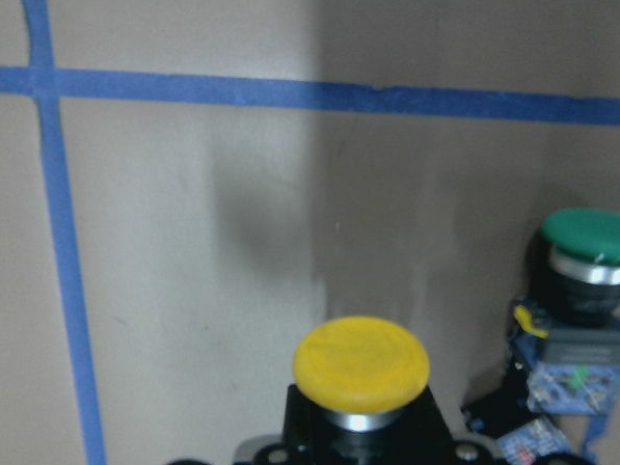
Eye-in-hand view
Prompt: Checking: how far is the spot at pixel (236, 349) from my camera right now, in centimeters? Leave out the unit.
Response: 21.3

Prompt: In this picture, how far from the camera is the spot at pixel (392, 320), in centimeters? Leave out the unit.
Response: 20.8

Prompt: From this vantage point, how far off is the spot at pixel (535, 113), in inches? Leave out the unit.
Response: 7.1

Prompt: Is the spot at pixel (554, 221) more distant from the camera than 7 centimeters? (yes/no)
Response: Yes.

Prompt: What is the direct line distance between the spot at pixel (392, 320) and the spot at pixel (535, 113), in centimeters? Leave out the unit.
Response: 10.0

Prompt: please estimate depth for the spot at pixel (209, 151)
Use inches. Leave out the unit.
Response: 7.3

